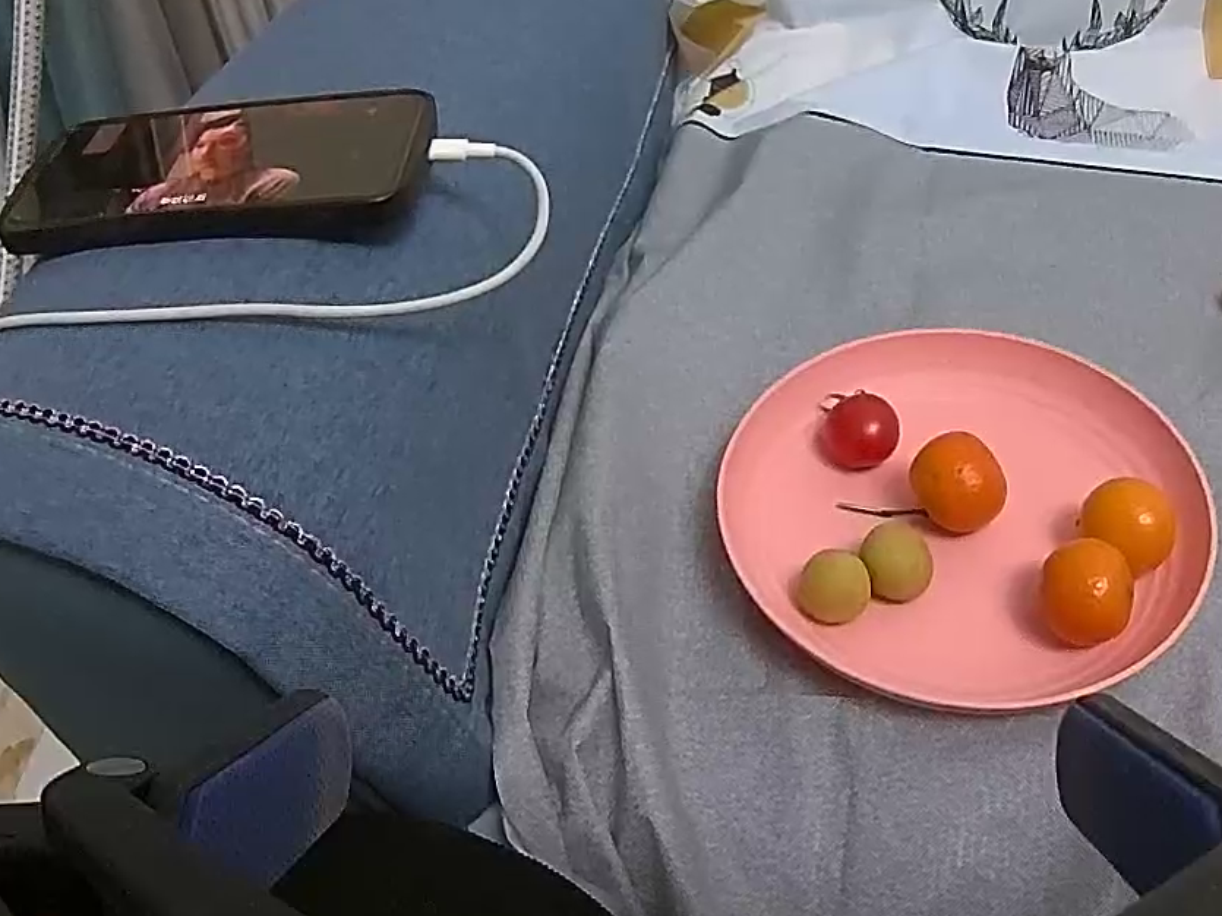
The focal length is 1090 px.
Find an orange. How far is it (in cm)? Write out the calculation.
Location: (1085, 581)
Edge pixels: (1086, 537), (1086, 646)
Span in pixels = 646 - 537 = 109 px
True span ≈ 3.9 cm
Distance = focal length · true span / span in pixels = 1090 · 3.9 / 109 = 39.0 cm
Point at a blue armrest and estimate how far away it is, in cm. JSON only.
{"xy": [312, 501], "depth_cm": 29.4}
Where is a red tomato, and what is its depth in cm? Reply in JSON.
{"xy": [856, 429], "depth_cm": 45.1}
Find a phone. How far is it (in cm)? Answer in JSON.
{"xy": [303, 164], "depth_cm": 35.3}
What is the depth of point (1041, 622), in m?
0.396
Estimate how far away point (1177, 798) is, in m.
0.105
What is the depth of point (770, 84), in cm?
70.8
